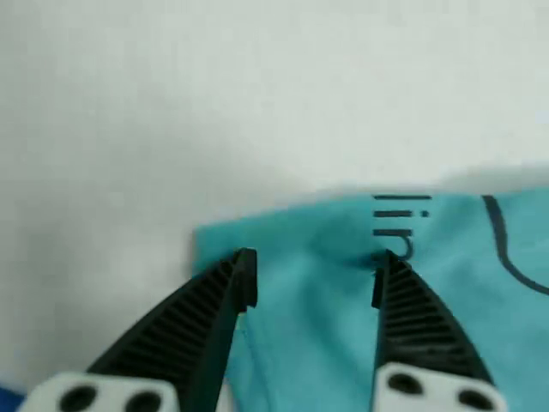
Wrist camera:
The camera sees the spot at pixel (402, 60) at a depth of 12.3 centimeters.
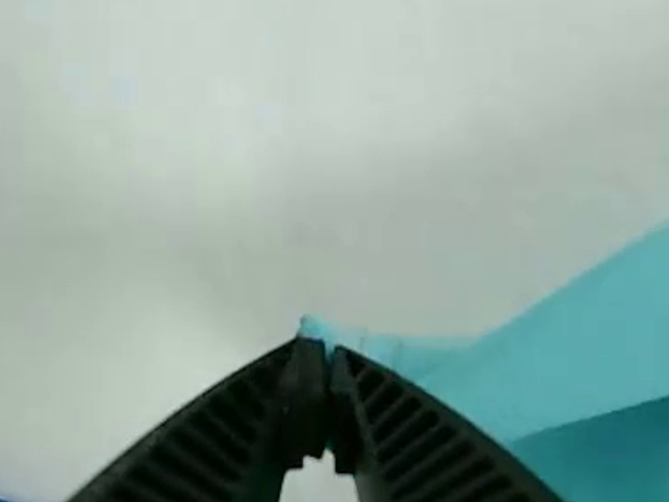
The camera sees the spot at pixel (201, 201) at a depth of 28.4 centimeters.
